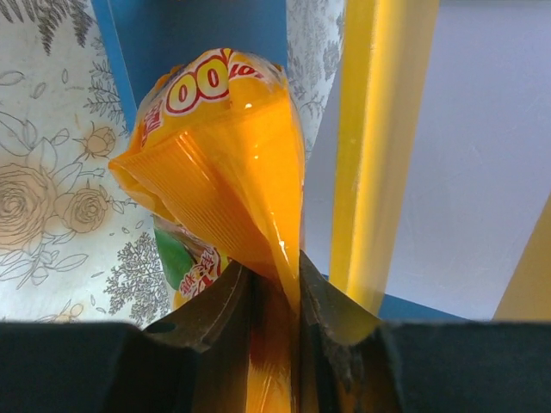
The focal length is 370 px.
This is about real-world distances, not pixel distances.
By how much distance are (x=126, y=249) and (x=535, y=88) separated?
23.04 inches

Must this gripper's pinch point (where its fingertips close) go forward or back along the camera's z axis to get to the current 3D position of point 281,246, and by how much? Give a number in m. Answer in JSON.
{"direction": "back", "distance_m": 0.042}

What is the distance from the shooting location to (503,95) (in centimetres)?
54.1

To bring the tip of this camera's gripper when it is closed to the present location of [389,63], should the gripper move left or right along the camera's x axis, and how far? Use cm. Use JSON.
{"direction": "right", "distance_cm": 5.3}

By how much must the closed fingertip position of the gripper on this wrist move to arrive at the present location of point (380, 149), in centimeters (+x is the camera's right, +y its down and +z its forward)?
(5.6, -5.0, 4.6)

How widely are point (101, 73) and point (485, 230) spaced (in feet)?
1.692

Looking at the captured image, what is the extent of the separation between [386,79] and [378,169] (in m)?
0.053

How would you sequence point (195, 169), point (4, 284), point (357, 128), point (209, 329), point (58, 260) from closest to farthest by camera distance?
point (209, 329) → point (195, 169) → point (357, 128) → point (4, 284) → point (58, 260)

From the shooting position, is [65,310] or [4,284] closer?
[4,284]

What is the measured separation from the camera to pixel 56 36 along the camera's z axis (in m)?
0.173

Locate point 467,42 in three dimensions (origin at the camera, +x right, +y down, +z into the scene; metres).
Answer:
(0.294, -0.252, 0.571)

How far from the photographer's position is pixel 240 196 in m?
0.108

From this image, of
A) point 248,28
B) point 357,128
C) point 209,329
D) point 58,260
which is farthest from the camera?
point 248,28

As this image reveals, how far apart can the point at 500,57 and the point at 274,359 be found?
61.2cm

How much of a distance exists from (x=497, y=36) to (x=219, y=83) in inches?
23.60

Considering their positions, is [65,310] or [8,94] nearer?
[8,94]

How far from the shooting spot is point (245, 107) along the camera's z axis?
0.112 metres

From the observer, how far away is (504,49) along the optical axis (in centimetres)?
55.2

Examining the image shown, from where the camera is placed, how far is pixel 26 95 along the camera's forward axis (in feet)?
0.547

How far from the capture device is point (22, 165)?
0.566 ft

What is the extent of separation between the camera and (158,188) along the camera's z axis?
0.119 m

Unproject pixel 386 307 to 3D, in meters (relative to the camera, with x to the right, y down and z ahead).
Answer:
(0.138, 0.127, 0.465)

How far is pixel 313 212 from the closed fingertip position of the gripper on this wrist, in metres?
0.423

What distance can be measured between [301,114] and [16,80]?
0.339 m

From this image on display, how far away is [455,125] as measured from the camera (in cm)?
55.0

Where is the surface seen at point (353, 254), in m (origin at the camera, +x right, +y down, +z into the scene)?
(0.042, 0.026, 0.200)

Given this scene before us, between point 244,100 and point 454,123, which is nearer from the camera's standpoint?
point 244,100
